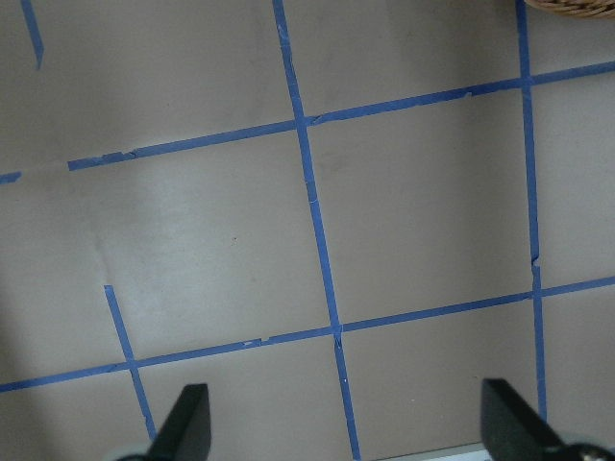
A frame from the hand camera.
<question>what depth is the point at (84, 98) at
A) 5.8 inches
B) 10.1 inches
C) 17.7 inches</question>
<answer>C</answer>
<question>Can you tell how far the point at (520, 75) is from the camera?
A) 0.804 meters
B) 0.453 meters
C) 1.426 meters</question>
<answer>B</answer>
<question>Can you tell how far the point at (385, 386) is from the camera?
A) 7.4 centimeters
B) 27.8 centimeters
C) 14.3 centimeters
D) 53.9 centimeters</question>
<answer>D</answer>
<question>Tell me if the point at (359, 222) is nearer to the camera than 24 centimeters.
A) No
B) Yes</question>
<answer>A</answer>
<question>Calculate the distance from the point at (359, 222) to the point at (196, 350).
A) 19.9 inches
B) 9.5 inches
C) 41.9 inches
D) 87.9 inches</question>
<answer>B</answer>
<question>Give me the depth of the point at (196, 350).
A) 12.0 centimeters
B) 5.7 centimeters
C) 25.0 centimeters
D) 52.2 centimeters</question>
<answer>D</answer>
